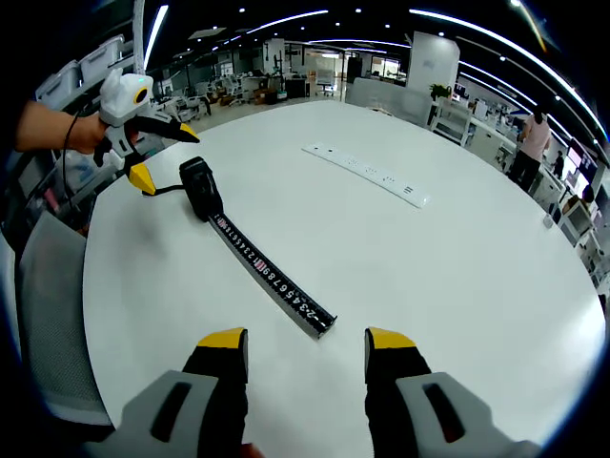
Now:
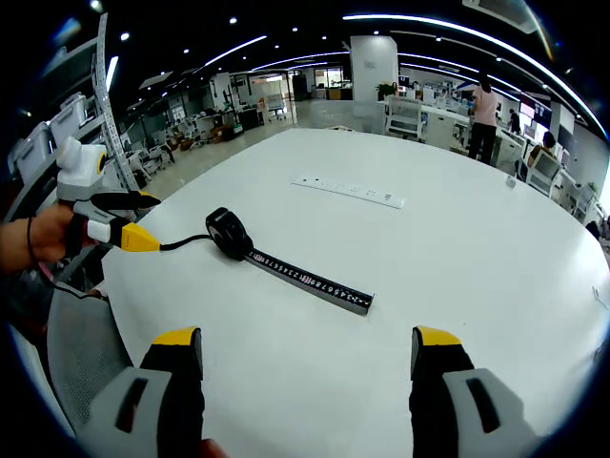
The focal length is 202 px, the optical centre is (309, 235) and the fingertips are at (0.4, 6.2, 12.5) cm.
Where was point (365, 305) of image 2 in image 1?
[320, 327]
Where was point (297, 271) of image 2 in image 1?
[254, 251]
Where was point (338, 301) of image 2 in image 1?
[287, 309]
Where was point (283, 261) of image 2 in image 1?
[243, 234]
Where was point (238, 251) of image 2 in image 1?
[203, 209]
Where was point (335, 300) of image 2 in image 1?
[284, 305]
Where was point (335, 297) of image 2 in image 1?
[285, 301]
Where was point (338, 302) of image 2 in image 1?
[287, 310]
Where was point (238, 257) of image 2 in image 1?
[203, 216]
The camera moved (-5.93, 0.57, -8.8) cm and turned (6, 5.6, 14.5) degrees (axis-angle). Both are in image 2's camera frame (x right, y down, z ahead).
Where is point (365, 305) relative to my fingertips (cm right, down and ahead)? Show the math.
Same point in image 1: (320, 327)
Lens distortion: small
With the camera's turn undone = (320, 327) rotated by (-6, -5.6, -14.5) degrees = (327, 349)
Disparity in y = 349 - 305 = 44 px
Pixels from centre = 349 - 235 = 114 px
Depth = (focal length * move down - pixels from centre * move ahead) / disparity = (202 * 0.57 - 114 * (-8.8)) / 44 = (115.14 - (-1003.2)) / 44 = 1118.34 / 44 = 25.4 cm
Right of the camera ~ 7.6 cm
Down from the camera ~ 9.4 cm
Offset = (right, down, depth) - fingertips = (7.6, 9.4, 25.4) - (0.4, 6.2, 12.5) = (7.2, 3.2, 12.9) cm
Between the fingers? no
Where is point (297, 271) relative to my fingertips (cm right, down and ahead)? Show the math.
Same point in image 1: (254, 251)
Lens distortion: small
With the camera's turn undone = (254, 251) rotated by (-6, -5.6, -14.5) degrees = (240, 290)
Disparity in x = 240 - 297 = -57 px
Pixels from centre = 240 - 309 = -69 px
Depth = (focal length * move right - pixels from centre * move ahead) / disparity = (202 * (-5.93) - (-69) * (-8.8)) / (-57) = (-1197.86 - 607.2) / (-57) = -1805.06 / (-57) = 31.7 cm
Right of the camera = (x - centre x) * depth / focal length = (297 - 309) * 31.7 / 202 = -1.9 cm
Down from the camera = (y - centre y) * depth / focal length = (271 - 235) * 31.7 / 202 = 5.6 cm
Offset = (right, down, depth) - fingertips = (-1.9, 5.6, 31.7) - (0.4, 6.2, 12.5) = (-2.3, -0.6, 19.2) cm
Between the fingers? no
